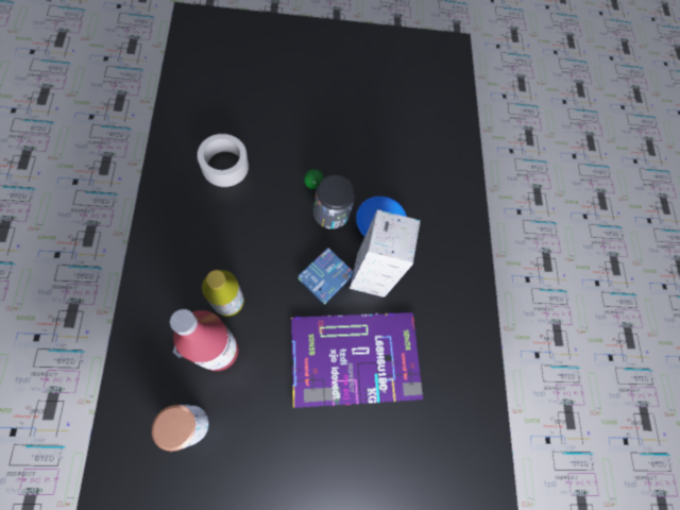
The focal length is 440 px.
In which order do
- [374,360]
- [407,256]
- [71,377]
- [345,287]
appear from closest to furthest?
[407,256] → [374,360] → [345,287] → [71,377]

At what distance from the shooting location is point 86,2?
183.6 centimetres

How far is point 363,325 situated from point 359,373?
3.64 inches

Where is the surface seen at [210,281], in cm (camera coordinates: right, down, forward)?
(-21.3, 4.3, 72.6)

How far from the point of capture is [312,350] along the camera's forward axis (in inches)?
33.27

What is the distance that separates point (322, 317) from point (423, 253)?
10.43 inches

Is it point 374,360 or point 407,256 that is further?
point 374,360

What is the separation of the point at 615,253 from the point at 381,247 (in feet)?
4.692

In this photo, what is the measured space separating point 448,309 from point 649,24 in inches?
86.25

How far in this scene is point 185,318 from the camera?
56.1 centimetres

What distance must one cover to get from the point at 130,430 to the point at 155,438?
0.475ft

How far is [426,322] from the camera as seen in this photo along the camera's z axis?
0.905m

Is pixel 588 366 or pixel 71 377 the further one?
pixel 588 366

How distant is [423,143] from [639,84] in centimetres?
162.0

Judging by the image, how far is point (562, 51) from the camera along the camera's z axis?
204.2 cm

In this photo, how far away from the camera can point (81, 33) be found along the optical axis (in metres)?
1.783

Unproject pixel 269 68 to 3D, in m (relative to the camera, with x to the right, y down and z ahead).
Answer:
(-0.172, -0.455, 1.072)

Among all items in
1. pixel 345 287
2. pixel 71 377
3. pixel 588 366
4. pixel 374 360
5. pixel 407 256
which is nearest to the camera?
pixel 407 256

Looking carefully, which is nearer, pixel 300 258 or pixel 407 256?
pixel 407 256

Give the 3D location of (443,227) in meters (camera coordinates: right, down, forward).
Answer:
(0.231, -0.061, 0.981)

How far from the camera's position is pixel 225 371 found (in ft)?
2.725

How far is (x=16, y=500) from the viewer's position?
4.072 ft

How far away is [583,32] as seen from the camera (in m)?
2.098
